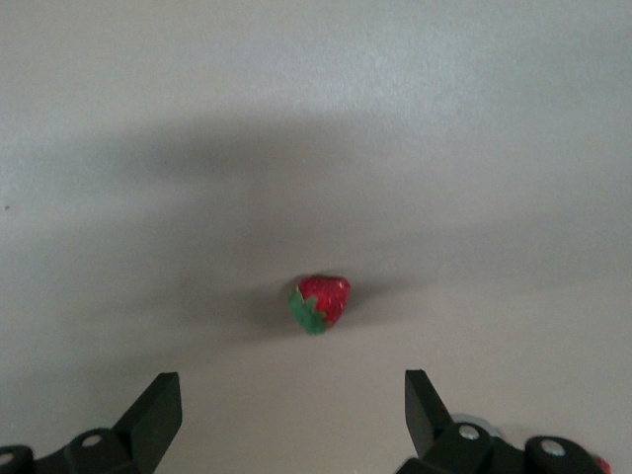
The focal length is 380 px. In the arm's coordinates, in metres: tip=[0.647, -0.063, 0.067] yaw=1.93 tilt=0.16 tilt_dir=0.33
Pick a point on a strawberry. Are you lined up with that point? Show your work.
Strawberry: pixel (319, 296)
Going straight down, the gripper lands at: (298, 318)
Error right in the picture ≈ 0.011 m
Error up in the picture ≈ 0.013 m
Picture right, in the arm's axes = (cos(yaw), sin(yaw)) = (cos(1.93), sin(1.93)) = (-0.352, 0.936)
Picture up, in the arm's axes = (-sin(yaw), cos(yaw)) = (-0.936, -0.352)
Move = error right * picture right + error up * picture up = 0.011 * (-0.352, 0.936) + 0.013 * (-0.936, -0.352) = (-0.016, 0.006) m
Goal = tip + move = (0.647, -0.063) + (-0.016, 0.006) = (0.631, -0.057) m
Length of the move = sqrt((-0.016)^2 + 0.006^2) = 0.017 m
Lined up (within 0.02 m)? 0.017 < 0.02, so yes
